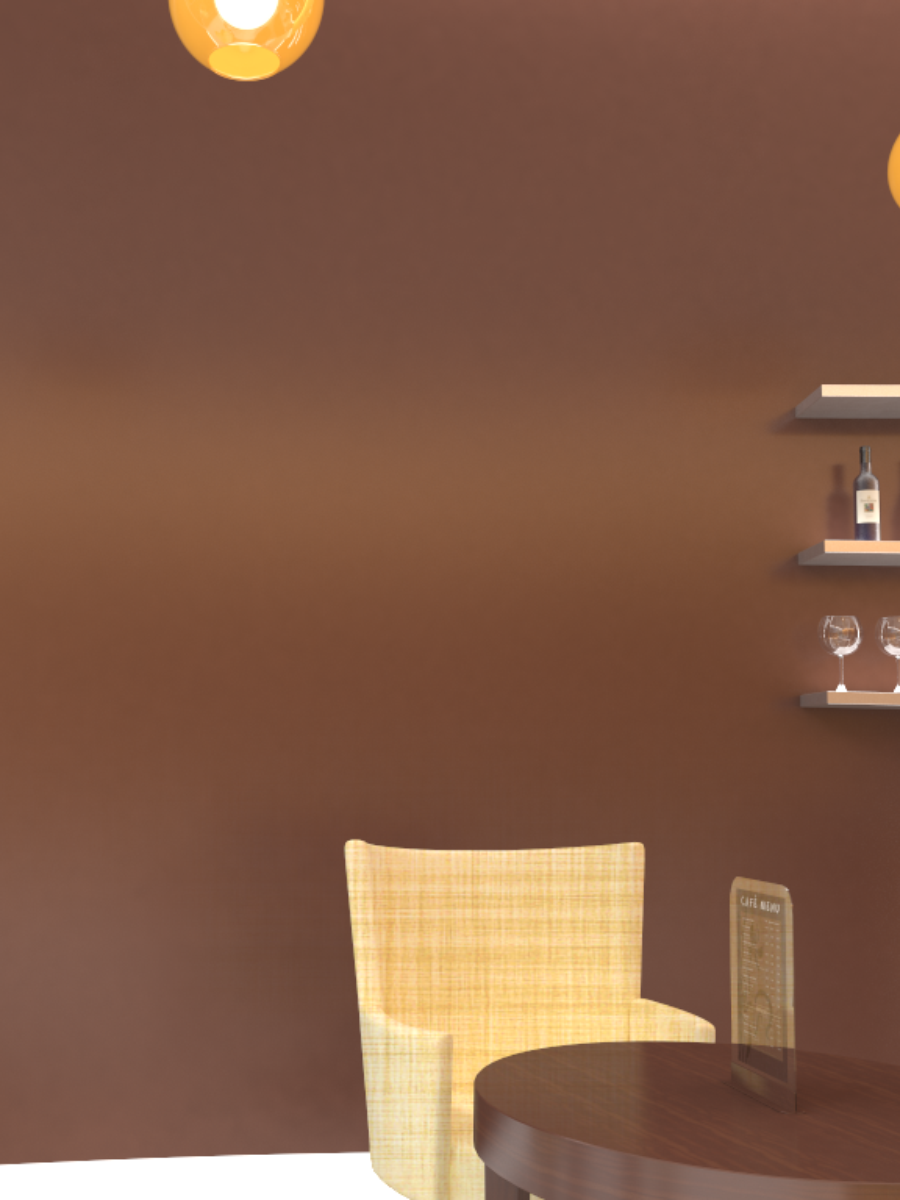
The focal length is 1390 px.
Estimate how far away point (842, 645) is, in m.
3.90
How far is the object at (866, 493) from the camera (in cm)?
399.6
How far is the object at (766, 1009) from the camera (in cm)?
220.3
